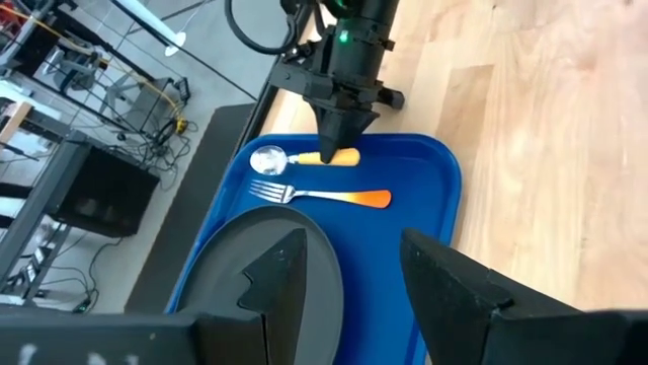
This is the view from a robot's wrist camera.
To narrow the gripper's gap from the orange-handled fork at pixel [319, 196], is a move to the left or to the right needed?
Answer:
left
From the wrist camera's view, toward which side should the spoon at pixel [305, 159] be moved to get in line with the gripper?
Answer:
right
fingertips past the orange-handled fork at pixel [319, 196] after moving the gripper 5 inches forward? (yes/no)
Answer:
no
